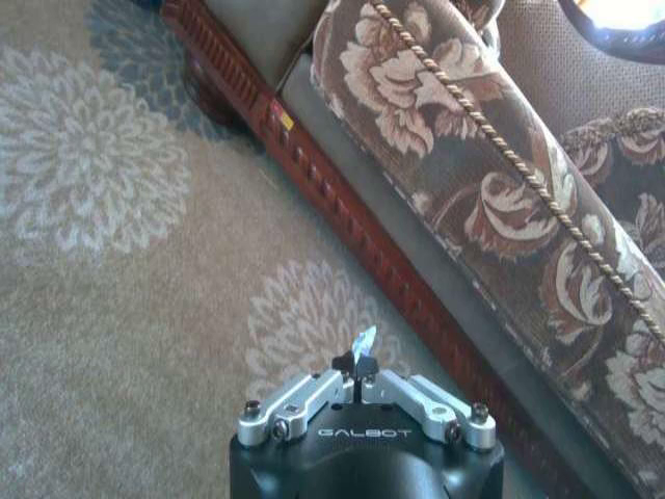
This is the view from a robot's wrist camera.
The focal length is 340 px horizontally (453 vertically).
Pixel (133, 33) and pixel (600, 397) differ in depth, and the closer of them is pixel (600, 397).
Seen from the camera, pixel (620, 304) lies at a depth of 22.4in.
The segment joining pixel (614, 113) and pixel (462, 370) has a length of 33.2in.
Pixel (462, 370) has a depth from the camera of 30.3in.
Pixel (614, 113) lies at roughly 41.9in from the camera.
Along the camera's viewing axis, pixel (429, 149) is 22.0in out.
